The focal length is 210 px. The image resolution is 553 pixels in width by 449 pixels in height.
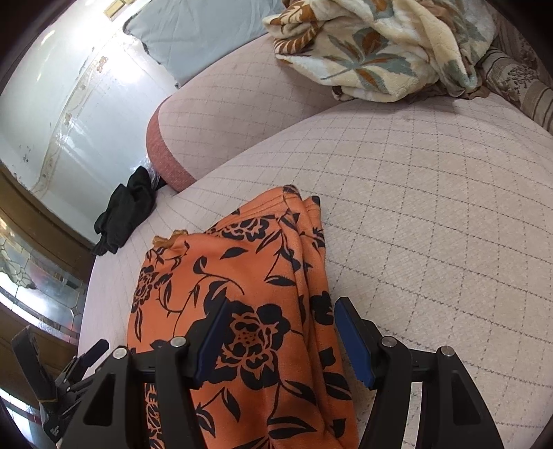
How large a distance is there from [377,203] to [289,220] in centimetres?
8.8

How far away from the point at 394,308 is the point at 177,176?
513 mm

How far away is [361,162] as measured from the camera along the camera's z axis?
0.733 feet

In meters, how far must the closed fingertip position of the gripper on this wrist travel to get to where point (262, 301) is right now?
0.016

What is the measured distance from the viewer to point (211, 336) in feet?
0.270

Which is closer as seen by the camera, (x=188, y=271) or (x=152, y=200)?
(x=188, y=271)

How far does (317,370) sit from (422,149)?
0.806 ft

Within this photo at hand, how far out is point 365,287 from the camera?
0.501 feet

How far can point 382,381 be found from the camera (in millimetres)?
58

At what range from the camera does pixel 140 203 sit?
1.434 feet

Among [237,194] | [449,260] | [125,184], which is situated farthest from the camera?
[125,184]

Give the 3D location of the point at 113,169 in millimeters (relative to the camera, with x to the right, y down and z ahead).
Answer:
(-713, -308, 664)

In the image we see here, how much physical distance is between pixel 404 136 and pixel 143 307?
1.200 feet

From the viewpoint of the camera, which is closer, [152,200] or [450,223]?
[450,223]

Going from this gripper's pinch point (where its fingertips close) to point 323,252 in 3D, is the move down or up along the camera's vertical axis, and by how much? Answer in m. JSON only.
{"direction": "up", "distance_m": 0.027}

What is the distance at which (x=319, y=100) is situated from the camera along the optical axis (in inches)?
13.96

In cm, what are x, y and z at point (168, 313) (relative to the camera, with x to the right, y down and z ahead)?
(-10.0, 6.5, 16.6)

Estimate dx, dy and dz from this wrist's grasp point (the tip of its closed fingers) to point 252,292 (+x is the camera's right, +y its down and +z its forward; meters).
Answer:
(-0.020, -0.001, 0.017)

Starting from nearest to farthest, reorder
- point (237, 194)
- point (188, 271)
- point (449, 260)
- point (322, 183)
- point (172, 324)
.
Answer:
point (449, 260), point (172, 324), point (188, 271), point (322, 183), point (237, 194)

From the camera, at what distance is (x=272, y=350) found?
0.118 metres

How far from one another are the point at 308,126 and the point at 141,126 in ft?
2.114

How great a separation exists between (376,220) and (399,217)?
0.86 inches

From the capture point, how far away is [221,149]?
426mm

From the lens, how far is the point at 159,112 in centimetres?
40.7

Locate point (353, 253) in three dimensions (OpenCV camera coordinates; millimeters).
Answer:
(63, 11, 174)

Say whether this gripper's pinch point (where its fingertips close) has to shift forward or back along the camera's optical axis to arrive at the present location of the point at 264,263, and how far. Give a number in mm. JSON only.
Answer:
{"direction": "forward", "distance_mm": 29}

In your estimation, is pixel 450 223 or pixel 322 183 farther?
pixel 322 183
